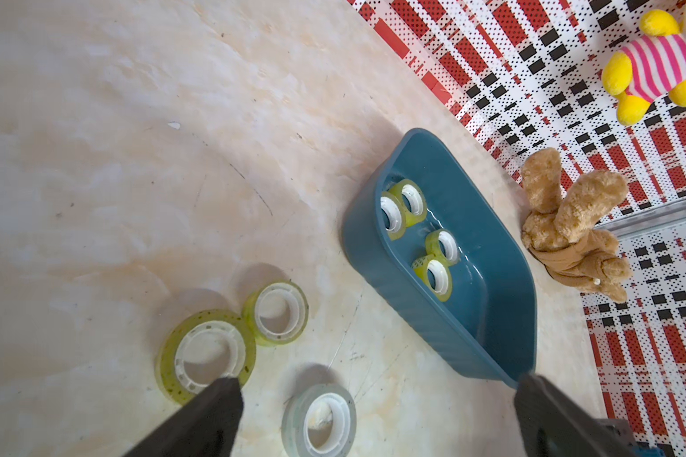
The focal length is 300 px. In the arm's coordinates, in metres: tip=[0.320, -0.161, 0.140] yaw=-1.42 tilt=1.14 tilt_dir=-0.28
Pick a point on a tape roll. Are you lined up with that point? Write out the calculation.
Tape roll: pixel (209, 349)
Where the gripper would land if it went straight down: (231, 396)
Offset right in the image ≈ -0.019 m
Offset up in the image ≈ 0.023 m
Image right, in the arm's axes = (cos(yaw), sin(yaw)) = (cos(-1.42), sin(-1.42)) = (0.150, -0.989)
Image up, in the arm's axes = (-sin(yaw), cos(yaw)) = (0.989, 0.150)
Move = offset right × image right + offset up × image up = -0.019 × (0.150, -0.989) + 0.023 × (0.989, 0.150) = (0.020, 0.022) m
New position = tip + move = (0.320, -0.161) + (0.020, 0.022) = (0.340, -0.139) m
Length of the move = √(0.020² + 0.022²) = 0.030 m
Lined up (within 0.02 m)? 0.030 ≥ 0.02, so no
